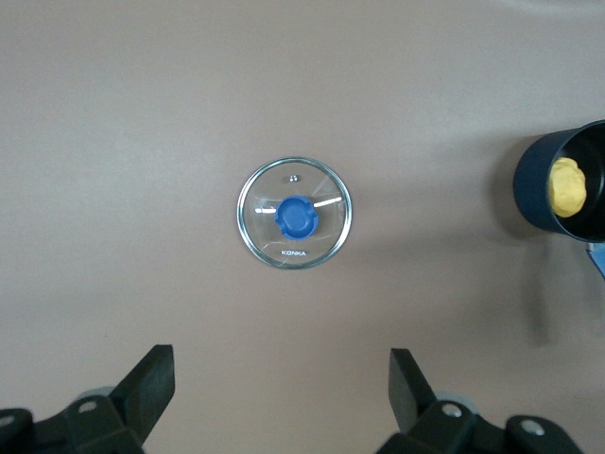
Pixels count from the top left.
Tell me whether the spot at column 154, row 418 is closer to the camera than the spot at column 423, row 173.
Answer: yes
